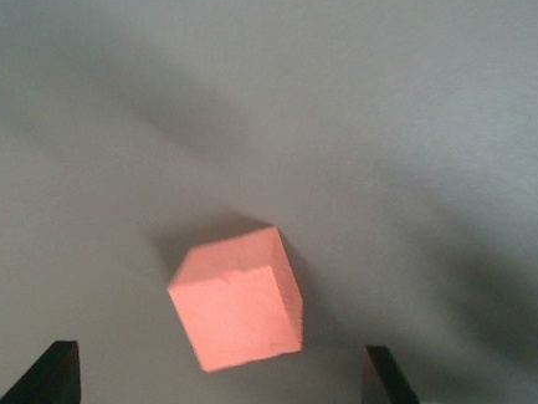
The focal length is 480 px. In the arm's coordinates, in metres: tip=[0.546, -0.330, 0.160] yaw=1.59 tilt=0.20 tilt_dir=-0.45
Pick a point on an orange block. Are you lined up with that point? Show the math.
Orange block: at (232, 290)
Going straight down, the gripper lands at: (258, 219)
Error right in the picture ~ -0.009 m
Error up in the picture ~ -0.019 m
Picture right, in the arm's axes = (cos(yaw), sin(yaw)) = (cos(1.59), sin(1.59)) = (-0.019, 1.000)
Picture up, in the arm's axes = (-sin(yaw), cos(yaw)) = (-1.000, -0.019)
Move = error right * picture right + error up * picture up = -0.009 * (-0.019, 1.000) + (-0.019) * (-1.000, -0.019) = (0.019, -0.009) m
New position = tip + move = (0.546, -0.330) + (0.019, -0.009) = (0.565, -0.339) m
Length of the move = sqrt(0.019**2 + (-0.009)**2) = 0.021 m
Lined up (within 0.02 m)? 0.021 >= 0.02, so no
